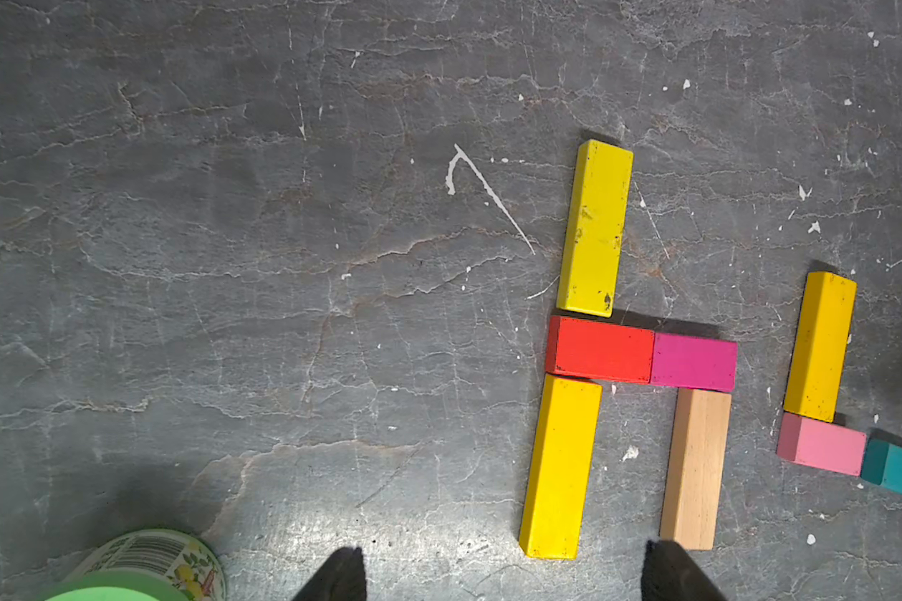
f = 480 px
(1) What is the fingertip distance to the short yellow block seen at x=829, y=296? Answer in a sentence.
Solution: The distance separating the short yellow block seen at x=829, y=296 from the fingertips is 31.3cm.
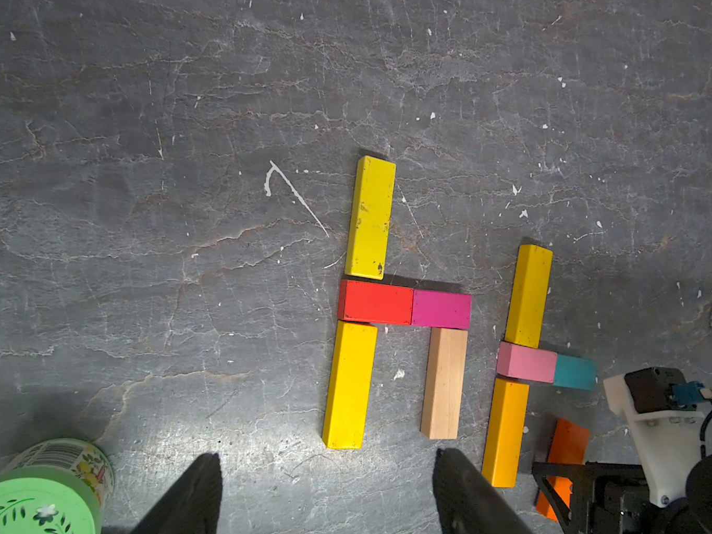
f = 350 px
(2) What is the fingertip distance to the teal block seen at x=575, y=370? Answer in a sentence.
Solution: The distance separating the teal block seen at x=575, y=370 from the fingertips is 36.1cm.
